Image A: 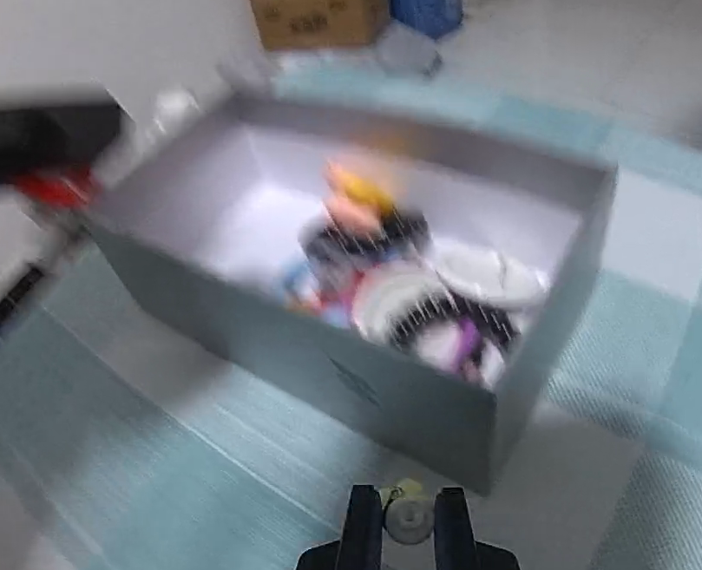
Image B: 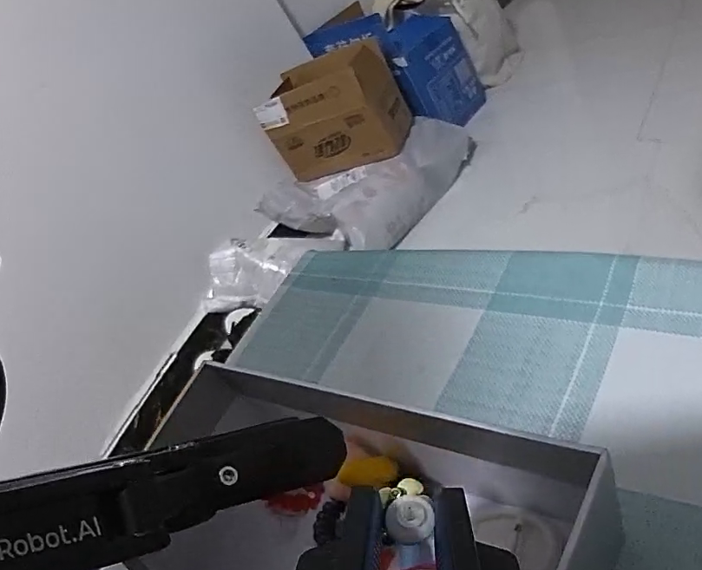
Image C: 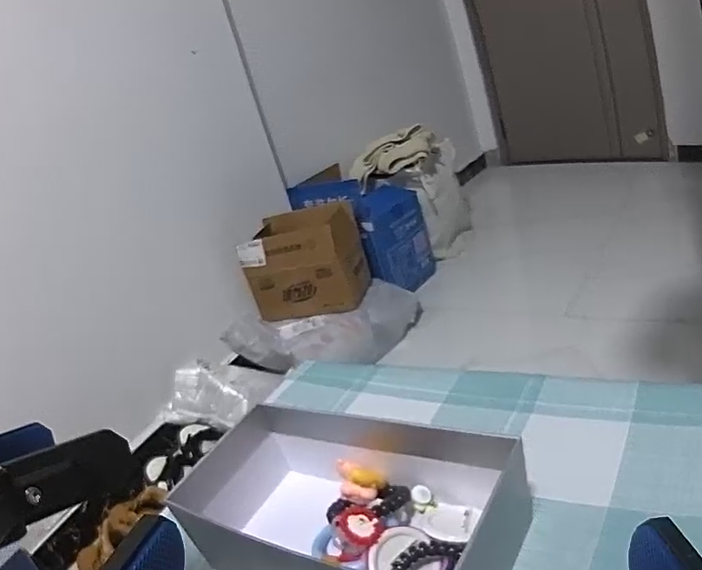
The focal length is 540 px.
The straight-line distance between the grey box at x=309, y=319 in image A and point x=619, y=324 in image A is 12.3 cm.
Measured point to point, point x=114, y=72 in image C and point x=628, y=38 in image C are 202.2 cm apart.
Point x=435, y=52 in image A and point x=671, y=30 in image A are 79.1 cm apart.
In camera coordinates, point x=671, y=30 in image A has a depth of 127.7 cm.
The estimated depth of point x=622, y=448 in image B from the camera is 17.5 cm.
